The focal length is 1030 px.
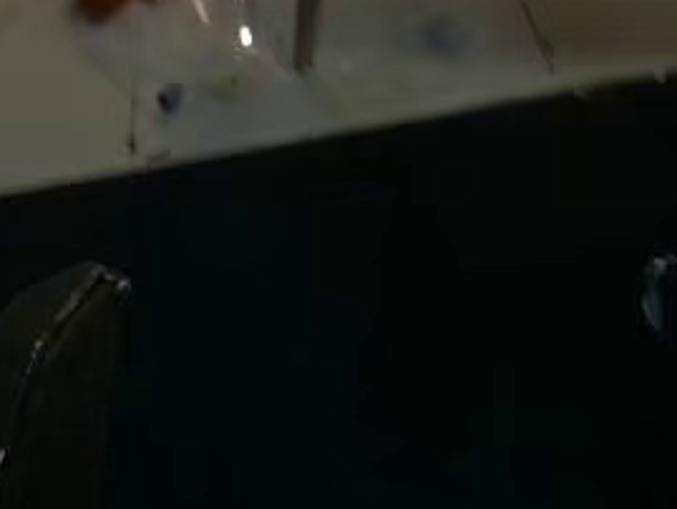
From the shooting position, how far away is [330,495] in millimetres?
921

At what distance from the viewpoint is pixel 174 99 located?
128.0cm

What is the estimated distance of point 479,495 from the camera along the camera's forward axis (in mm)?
907

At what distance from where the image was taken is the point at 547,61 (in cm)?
125.3

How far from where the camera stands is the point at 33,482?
79 mm
